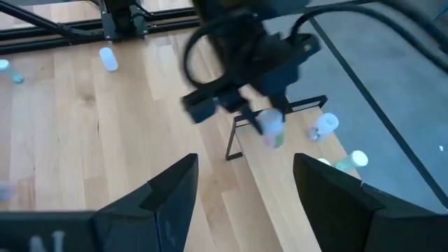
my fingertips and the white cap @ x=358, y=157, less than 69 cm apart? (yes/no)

Yes

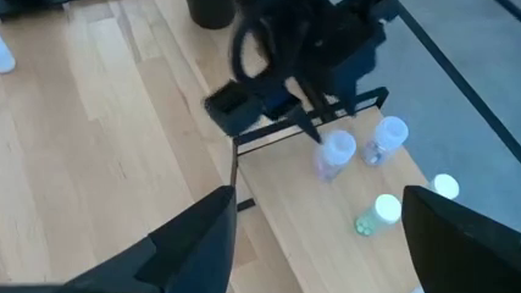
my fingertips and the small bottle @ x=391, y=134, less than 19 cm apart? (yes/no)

No

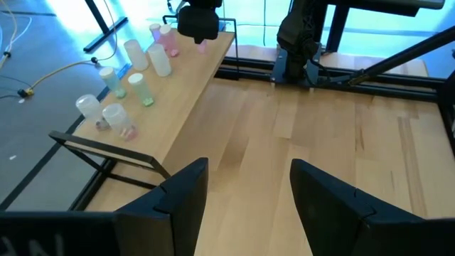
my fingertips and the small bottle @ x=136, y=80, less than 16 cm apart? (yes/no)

No

